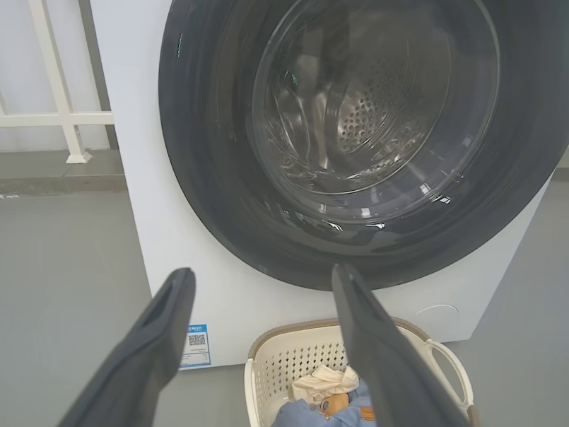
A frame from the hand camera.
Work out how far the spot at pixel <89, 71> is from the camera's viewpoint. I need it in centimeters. approx. 105.0 cm
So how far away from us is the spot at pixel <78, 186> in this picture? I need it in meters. approx. 1.131 m
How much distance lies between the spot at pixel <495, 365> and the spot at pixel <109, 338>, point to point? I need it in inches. approx. 28.6 in
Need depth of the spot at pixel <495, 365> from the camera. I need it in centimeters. approx. 65.9 cm
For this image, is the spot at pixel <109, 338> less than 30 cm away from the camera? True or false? false
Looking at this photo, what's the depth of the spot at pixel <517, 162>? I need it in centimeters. approx. 43.8 cm
